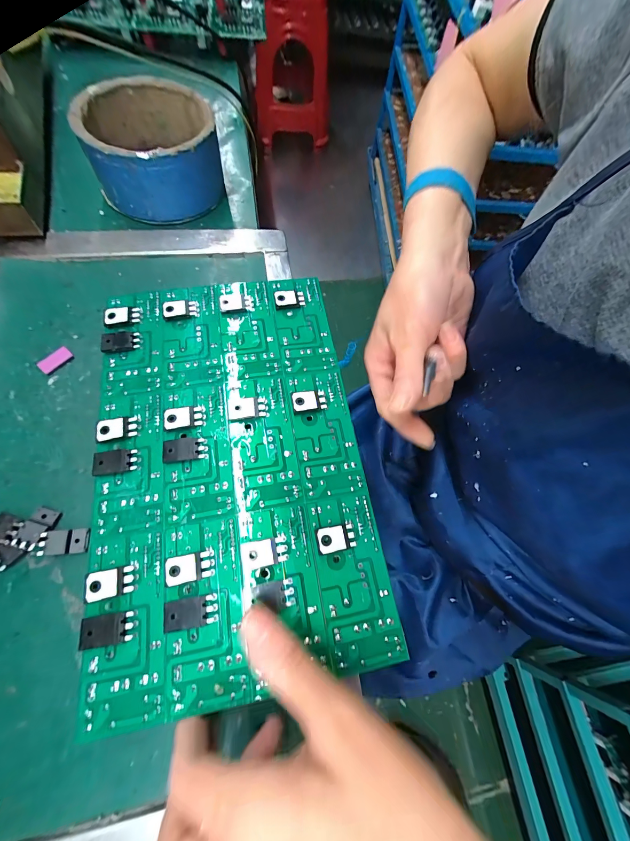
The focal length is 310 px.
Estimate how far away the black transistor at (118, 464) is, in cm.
20.5
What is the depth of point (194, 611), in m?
0.170
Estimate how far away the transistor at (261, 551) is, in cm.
18.7
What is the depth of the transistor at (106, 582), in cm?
17.9
